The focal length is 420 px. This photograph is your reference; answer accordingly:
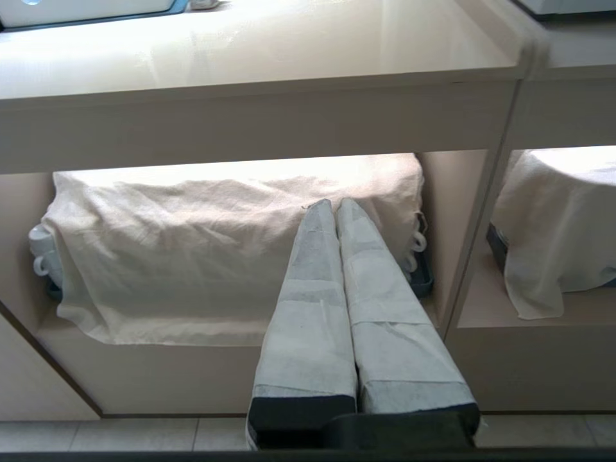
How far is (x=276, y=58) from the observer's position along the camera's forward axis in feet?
1.640

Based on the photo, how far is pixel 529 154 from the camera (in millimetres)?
751

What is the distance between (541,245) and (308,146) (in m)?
0.523

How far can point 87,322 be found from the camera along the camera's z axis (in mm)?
826

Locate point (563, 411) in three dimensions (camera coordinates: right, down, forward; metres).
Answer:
(0.632, 0.448, 1.031)

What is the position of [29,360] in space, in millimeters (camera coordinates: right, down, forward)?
(-597, 278, 870)

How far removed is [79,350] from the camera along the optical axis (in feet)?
2.835

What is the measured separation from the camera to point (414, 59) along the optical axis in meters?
0.470

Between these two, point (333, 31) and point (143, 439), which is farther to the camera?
point (143, 439)

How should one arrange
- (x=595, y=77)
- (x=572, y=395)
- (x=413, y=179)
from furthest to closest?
(x=572, y=395) → (x=413, y=179) → (x=595, y=77)

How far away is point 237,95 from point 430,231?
1.608ft

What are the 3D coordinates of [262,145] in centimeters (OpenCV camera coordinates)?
(-5.6, -10.5, 51.0)

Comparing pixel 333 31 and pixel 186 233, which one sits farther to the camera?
pixel 186 233

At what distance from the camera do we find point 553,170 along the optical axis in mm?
721

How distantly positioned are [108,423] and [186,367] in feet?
1.277

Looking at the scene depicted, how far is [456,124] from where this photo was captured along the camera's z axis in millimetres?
494

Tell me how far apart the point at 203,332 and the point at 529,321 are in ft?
2.045

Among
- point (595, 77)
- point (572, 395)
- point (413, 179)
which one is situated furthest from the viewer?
point (572, 395)

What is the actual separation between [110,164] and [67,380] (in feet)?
2.159

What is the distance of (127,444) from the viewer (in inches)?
40.73

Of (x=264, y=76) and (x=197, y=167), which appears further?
(x=197, y=167)

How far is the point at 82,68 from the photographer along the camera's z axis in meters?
0.523

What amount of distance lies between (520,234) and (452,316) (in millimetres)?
225
